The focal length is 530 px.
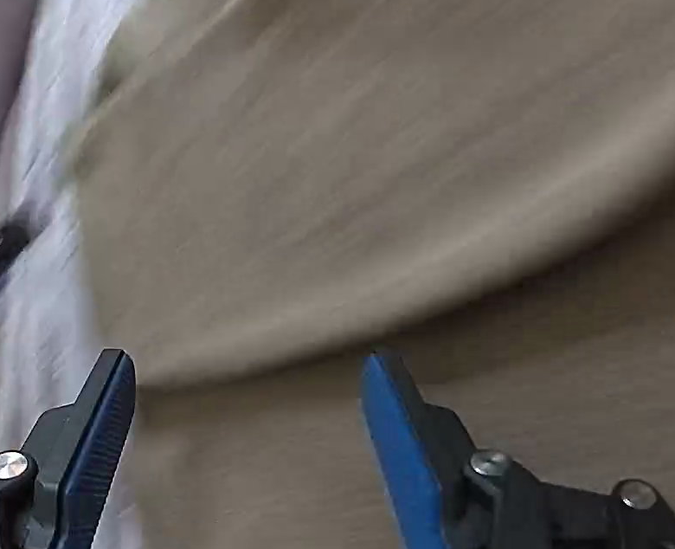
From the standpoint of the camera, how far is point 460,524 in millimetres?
76

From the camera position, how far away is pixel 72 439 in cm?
8.3

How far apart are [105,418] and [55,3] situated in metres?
0.408

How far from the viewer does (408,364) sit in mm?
151

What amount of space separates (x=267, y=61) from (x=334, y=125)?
0.140 ft

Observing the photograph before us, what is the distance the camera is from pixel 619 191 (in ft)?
0.359

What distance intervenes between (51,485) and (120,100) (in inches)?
8.92

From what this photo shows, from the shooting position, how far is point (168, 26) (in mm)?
225

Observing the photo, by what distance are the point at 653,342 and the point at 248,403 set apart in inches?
5.58

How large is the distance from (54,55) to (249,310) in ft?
0.988

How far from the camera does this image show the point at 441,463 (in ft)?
0.280

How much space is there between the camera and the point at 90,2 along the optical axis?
11.81 inches

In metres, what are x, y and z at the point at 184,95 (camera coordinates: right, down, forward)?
(-0.065, -0.078, 0.214)

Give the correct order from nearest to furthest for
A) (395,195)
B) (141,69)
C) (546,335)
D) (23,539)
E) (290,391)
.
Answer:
(23,539) → (546,335) → (395,195) → (290,391) → (141,69)

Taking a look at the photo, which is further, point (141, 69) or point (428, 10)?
point (141, 69)

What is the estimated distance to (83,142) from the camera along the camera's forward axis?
27.5 cm

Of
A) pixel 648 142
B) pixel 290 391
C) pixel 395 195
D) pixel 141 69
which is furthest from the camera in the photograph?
pixel 141 69

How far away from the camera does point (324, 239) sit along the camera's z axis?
0.168m

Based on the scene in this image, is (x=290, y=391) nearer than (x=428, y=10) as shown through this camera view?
No

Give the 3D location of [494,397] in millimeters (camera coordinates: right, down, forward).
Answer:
(42, 33, 134)

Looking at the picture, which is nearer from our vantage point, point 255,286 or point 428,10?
point 428,10

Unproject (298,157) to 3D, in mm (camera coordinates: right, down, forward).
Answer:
(-13, -39, 176)
